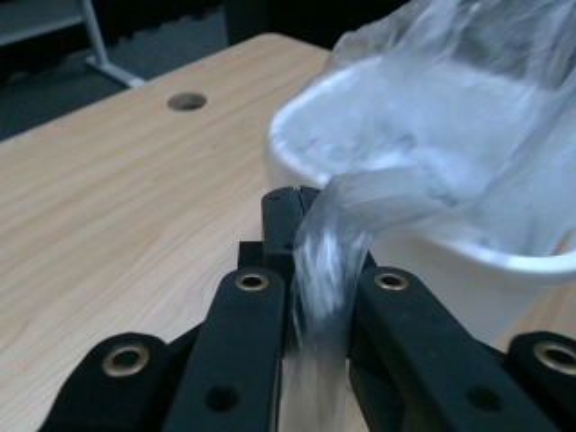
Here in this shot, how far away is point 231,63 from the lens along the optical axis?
22.60 inches

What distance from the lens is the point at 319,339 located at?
8.1cm

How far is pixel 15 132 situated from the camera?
5.175 feet

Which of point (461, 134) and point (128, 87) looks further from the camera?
point (128, 87)

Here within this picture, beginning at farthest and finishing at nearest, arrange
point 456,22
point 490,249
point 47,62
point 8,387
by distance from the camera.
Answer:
1. point 47,62
2. point 8,387
3. point 456,22
4. point 490,249

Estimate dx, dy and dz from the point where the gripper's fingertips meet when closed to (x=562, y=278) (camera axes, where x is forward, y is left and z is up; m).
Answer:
(0.000, -0.074, -0.010)

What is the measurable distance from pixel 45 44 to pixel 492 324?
2.446m

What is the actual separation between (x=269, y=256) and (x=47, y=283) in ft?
0.884

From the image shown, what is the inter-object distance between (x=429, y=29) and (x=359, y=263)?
15.8cm

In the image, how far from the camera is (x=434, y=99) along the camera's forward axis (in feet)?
0.662

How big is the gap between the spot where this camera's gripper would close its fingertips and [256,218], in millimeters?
233

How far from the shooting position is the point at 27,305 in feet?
0.891

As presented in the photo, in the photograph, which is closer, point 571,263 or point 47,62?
point 571,263

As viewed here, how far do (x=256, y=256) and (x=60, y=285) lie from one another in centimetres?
25.5

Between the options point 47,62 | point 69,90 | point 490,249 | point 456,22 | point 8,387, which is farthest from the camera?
point 47,62

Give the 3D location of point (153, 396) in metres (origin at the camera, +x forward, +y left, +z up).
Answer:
(0.052, 0.018, -0.025)

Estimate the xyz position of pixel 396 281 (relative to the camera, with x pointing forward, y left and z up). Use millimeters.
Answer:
(78, -21, -13)

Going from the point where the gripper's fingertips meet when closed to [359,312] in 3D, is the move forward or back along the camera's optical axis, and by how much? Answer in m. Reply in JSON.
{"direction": "back", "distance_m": 0.037}

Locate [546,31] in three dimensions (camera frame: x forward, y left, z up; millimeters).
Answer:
(182, -116, 83)

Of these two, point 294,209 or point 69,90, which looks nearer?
point 294,209

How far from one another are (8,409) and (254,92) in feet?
1.380

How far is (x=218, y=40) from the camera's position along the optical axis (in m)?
2.294

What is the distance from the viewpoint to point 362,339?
7.7 cm

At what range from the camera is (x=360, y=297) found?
7.6cm

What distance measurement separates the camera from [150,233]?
32.6 centimetres

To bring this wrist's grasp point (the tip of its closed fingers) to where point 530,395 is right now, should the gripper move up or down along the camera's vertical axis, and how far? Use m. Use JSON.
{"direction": "down", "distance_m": 0.018}

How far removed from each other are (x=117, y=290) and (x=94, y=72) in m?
2.090
